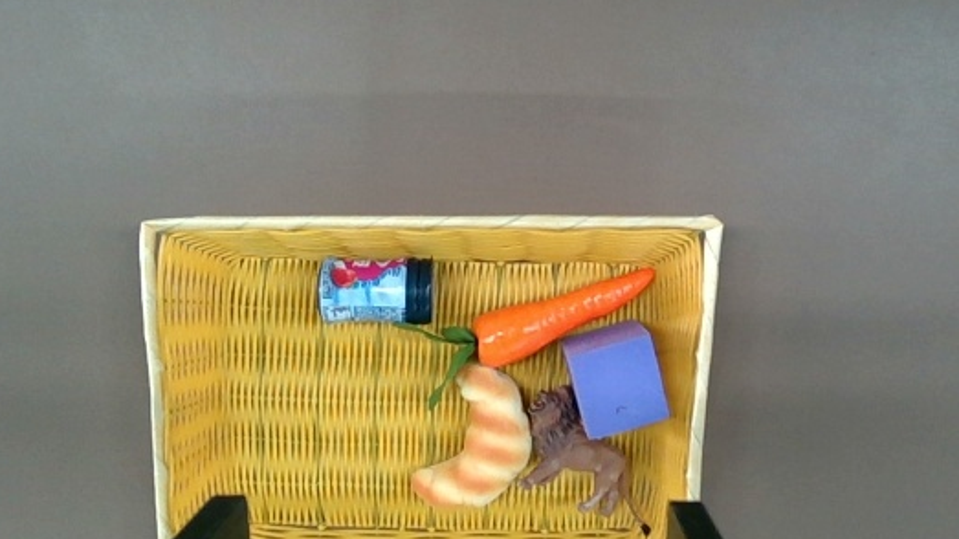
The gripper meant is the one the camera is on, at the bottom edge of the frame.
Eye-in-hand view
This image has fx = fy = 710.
For the fingertips to be even with the basket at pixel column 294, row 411, the arm must advance 38.0 cm.
The side-to-side move that centers the gripper on the small can is 8.9 cm to the left.
The small can lies ahead of the gripper tips, along the gripper axis, by 33.3 cm.
The side of the gripper that the basket is on is the left.
